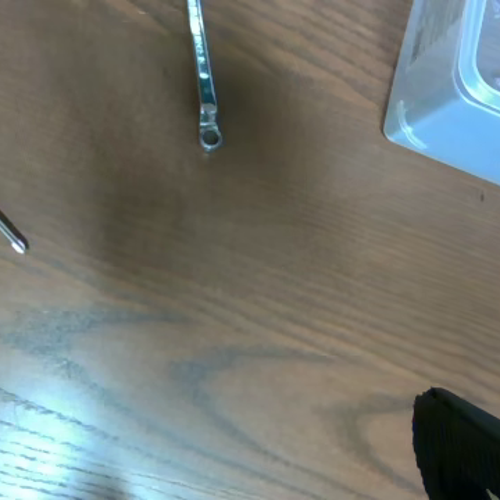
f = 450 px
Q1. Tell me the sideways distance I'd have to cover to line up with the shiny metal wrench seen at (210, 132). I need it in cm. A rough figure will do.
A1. Right: 1 centimetre

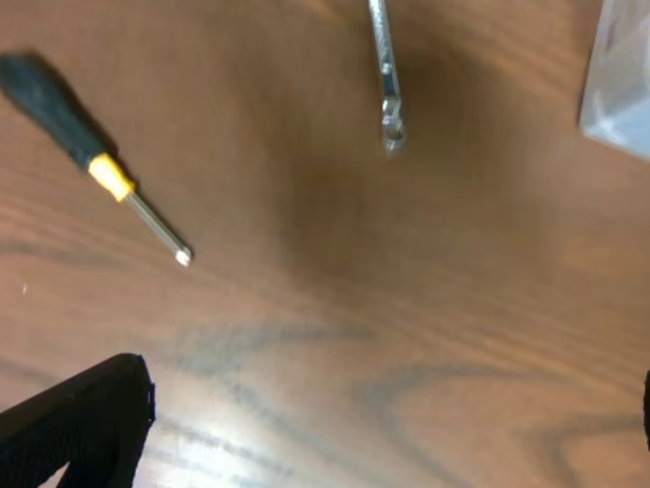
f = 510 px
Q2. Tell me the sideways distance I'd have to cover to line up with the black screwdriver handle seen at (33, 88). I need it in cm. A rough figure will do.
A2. Left: 19 centimetres

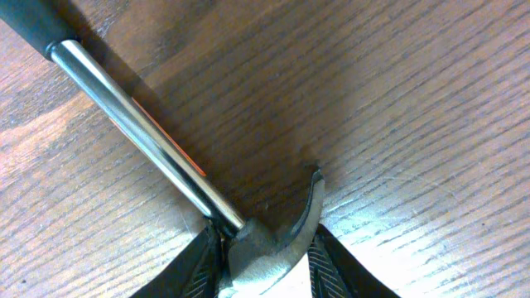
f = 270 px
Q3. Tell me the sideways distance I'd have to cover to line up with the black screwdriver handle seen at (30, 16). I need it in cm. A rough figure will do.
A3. Left: 7 centimetres

